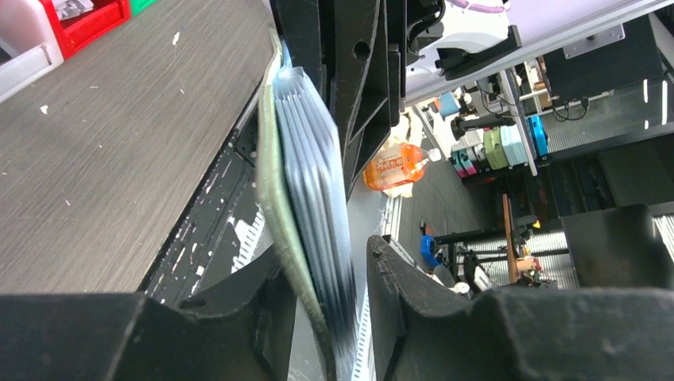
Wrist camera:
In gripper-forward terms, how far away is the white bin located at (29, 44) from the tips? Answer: 258 millimeters along the approach axis.
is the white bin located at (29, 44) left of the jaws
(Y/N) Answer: Y
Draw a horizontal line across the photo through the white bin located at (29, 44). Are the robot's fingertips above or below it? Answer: The robot's fingertips appear below the white bin located at (29, 44) in the photo.
